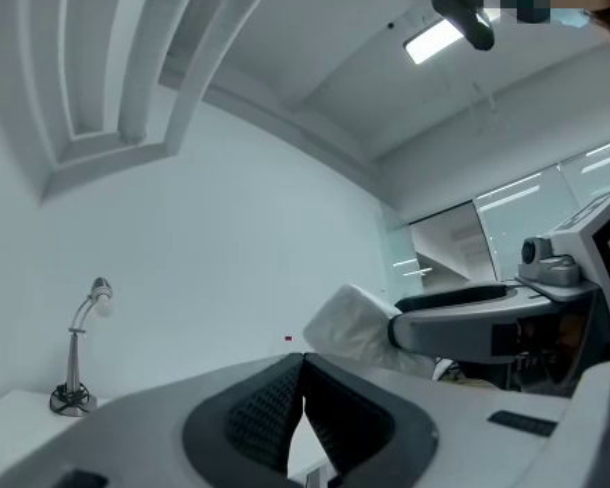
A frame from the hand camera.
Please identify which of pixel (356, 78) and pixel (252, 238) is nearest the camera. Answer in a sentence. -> Between pixel (356, 78) and pixel (252, 238), the one closer to the camera is pixel (252, 238).
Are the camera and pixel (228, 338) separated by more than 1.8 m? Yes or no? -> No
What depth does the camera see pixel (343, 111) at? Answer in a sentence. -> The distance from the camera to pixel (343, 111) is 2.30 m.
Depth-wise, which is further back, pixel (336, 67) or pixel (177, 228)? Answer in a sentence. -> As for pixel (336, 67) and pixel (177, 228), the farther away is pixel (336, 67).
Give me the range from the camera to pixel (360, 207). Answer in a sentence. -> The range from the camera to pixel (360, 207) is 2.01 m.
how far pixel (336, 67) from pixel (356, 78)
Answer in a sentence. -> A string stretched from pixel (336, 67) to pixel (356, 78) would measure 0.31 m.
